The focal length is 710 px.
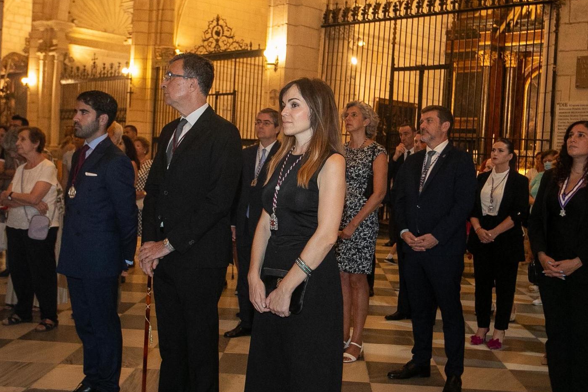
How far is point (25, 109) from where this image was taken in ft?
71.6

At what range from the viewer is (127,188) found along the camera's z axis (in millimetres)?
3577

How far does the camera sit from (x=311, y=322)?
2382 millimetres

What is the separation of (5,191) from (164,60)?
12.0 m

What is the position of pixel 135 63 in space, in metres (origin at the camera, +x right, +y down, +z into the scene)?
(-3.82, -3.19, 17.35)

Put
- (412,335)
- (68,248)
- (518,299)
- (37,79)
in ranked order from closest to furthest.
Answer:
(68,248)
(412,335)
(518,299)
(37,79)

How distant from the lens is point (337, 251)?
4.49m

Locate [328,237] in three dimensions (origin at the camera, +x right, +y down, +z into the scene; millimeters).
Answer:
(113, 139, 2325)

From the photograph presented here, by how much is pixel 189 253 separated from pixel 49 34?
64.6ft

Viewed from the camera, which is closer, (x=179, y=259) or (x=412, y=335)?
(x=179, y=259)

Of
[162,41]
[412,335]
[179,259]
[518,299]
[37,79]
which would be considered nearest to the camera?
[179,259]

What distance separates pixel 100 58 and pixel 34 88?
270cm

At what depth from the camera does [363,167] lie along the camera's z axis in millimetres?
4467

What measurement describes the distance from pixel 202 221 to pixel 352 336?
2.03 m

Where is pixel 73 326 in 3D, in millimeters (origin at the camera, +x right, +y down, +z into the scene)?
(-1629, 969, 5322)

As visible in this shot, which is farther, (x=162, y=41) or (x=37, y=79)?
(x=37, y=79)

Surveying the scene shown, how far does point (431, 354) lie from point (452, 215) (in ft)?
3.33

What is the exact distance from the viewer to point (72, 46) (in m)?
21.8

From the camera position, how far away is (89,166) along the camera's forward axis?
356 centimetres

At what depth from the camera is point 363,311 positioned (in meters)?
4.61

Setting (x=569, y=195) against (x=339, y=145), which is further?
(x=569, y=195)

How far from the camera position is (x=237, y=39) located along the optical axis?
63.8ft

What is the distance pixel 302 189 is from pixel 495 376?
2.58 m
